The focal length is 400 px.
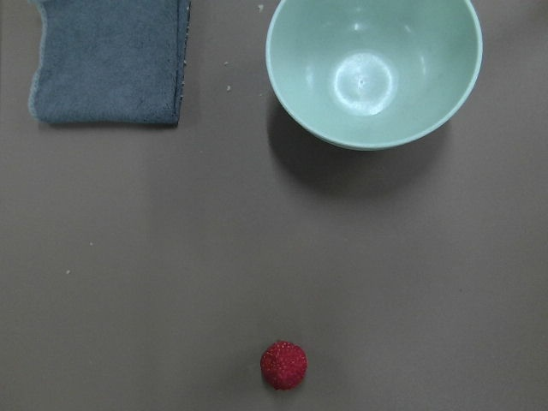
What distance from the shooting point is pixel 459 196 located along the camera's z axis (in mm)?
287

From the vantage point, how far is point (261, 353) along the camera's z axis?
288 millimetres

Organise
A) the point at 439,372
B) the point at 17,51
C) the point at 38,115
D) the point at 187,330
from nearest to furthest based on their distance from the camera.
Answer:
1. the point at 439,372
2. the point at 187,330
3. the point at 38,115
4. the point at 17,51

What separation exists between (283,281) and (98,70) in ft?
0.737

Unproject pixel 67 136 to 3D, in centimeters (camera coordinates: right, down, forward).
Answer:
(-17.2, -5.6, 32.8)

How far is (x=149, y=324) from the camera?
0.300 m

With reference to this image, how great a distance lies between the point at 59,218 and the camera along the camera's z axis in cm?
32.0

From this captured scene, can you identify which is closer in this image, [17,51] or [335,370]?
[335,370]

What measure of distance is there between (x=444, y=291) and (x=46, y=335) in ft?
0.991

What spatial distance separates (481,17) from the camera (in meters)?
0.301

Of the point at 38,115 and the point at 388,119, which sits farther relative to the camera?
the point at 38,115

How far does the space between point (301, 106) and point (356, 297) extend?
14.1 centimetres

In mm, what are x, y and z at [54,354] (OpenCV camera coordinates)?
(-171, 116, 305)

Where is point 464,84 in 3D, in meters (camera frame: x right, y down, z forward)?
(0.117, -0.074, 0.244)

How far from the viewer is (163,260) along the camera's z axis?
30.6cm

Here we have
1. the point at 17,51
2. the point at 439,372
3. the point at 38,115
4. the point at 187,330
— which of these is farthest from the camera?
the point at 17,51

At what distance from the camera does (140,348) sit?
11.75 inches

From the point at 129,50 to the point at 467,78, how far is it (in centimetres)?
25.3

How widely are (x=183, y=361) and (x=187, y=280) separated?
0.059 meters

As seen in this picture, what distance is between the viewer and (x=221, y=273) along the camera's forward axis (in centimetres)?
29.9

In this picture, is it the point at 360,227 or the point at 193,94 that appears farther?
the point at 193,94

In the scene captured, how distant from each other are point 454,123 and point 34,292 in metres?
0.349

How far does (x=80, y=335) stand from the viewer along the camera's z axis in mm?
305
